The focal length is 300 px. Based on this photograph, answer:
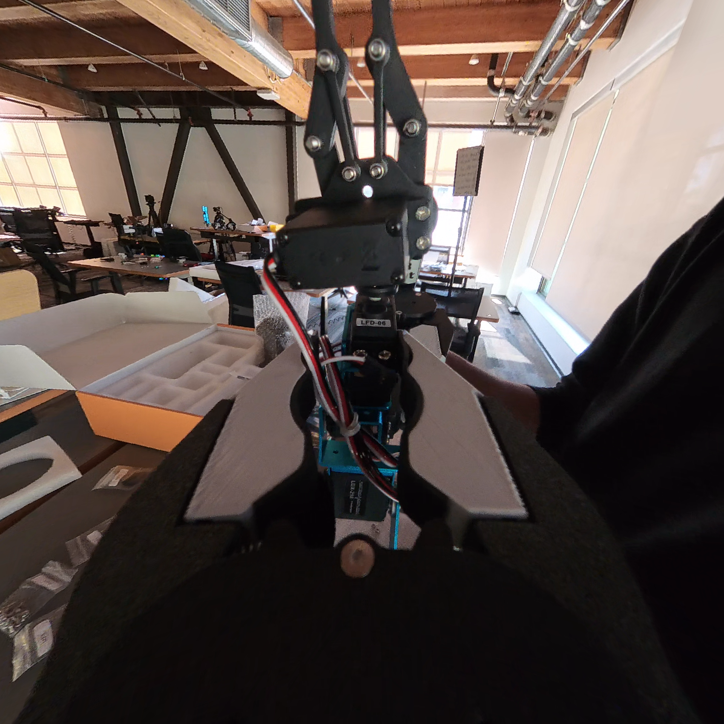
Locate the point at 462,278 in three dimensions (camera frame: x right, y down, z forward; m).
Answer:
(1.412, -1.175, 4.253)

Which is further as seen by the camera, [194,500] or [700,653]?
[700,653]

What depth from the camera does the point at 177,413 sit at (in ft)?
1.42

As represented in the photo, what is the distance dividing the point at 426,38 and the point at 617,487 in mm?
4919

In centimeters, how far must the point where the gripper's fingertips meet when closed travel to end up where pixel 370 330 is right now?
1.9

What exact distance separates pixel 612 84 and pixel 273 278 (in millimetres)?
4846

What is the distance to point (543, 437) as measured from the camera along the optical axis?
358mm

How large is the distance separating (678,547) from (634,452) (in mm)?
73

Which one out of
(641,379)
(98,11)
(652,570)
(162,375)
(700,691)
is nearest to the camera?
(700,691)

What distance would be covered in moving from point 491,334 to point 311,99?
14.645 feet

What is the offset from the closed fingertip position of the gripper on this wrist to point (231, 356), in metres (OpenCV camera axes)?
(-0.277, 0.002, 0.493)

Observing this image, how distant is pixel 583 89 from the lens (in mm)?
3805

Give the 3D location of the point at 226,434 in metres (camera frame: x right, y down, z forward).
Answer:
(-0.036, 0.019, 0.080)

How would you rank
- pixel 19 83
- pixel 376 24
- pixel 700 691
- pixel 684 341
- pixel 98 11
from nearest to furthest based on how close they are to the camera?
pixel 376 24
pixel 700 691
pixel 684 341
pixel 98 11
pixel 19 83

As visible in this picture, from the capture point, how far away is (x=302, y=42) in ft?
12.01

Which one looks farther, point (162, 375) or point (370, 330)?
point (162, 375)

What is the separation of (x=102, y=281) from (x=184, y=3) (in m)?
2.83

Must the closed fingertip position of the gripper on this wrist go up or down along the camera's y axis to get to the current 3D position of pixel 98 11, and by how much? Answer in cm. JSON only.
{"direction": "up", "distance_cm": 374.6}

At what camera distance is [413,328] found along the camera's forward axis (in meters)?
0.25

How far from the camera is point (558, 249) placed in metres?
3.91

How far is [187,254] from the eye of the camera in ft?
11.97

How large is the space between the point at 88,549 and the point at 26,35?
7.21 m

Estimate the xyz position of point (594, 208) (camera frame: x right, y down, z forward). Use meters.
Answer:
(2.421, -1.600, 3.164)

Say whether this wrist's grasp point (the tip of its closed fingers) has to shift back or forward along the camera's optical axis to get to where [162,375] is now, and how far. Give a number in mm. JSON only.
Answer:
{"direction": "forward", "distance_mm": 425}

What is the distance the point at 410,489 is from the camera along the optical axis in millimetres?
73

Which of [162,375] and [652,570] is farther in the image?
[162,375]

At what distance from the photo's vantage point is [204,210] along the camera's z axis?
472.3cm
